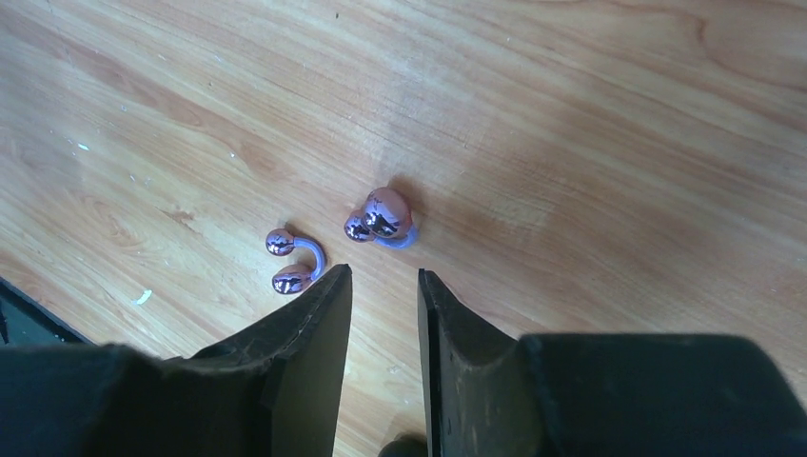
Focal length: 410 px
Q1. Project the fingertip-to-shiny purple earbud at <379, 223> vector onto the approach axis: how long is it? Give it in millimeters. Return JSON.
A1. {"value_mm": 13}

